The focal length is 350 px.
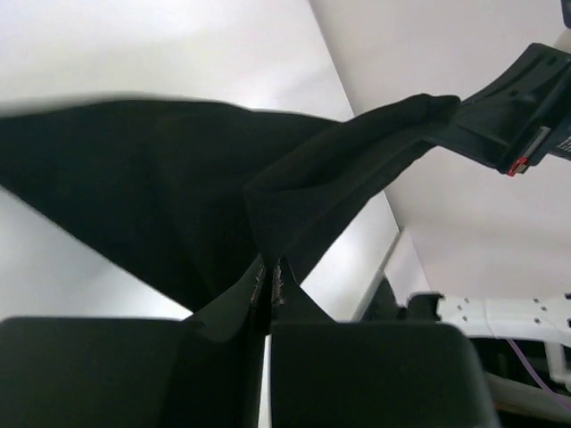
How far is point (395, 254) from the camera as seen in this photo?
85.3cm

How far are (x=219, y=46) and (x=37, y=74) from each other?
0.842 feet

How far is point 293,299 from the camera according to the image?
9.4cm

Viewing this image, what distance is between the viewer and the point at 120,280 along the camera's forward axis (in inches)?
14.20

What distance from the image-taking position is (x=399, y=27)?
68.2 centimetres

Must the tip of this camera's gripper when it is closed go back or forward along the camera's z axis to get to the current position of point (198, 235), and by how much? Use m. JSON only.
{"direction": "forward", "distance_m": 0.149}

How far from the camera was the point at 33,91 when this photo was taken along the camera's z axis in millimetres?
324

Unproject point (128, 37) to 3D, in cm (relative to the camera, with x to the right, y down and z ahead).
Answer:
(-18.2, -20.9, 40.4)

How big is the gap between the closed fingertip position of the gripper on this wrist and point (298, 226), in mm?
18

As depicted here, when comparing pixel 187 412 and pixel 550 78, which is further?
pixel 550 78

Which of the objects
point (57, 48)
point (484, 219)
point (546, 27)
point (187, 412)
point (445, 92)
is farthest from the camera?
point (484, 219)

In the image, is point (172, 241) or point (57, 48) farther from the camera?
point (57, 48)

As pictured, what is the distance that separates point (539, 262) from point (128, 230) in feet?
2.816

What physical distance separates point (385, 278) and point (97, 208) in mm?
637

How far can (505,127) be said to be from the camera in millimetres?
304

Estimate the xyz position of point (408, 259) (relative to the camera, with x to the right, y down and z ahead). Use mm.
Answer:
(317, 108, 906)

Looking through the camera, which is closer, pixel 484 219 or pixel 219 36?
pixel 219 36

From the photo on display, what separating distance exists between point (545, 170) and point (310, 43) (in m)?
0.530

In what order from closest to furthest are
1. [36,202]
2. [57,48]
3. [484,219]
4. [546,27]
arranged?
[36,202] → [57,48] → [546,27] → [484,219]

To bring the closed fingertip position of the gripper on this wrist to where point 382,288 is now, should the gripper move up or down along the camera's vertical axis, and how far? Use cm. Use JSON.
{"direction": "down", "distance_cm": 14.1}

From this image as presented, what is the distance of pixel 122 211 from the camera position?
0.324 meters

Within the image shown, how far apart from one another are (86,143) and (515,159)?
0.395 meters

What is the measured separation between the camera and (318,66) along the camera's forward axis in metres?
0.713

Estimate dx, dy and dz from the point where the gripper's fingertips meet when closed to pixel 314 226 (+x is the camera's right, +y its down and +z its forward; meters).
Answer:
(0.020, -0.012, 0.023)

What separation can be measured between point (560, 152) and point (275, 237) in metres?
0.314

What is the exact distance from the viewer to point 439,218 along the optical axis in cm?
85.6

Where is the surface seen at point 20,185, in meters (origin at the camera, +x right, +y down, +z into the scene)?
(-0.230, -0.028, 0.302)
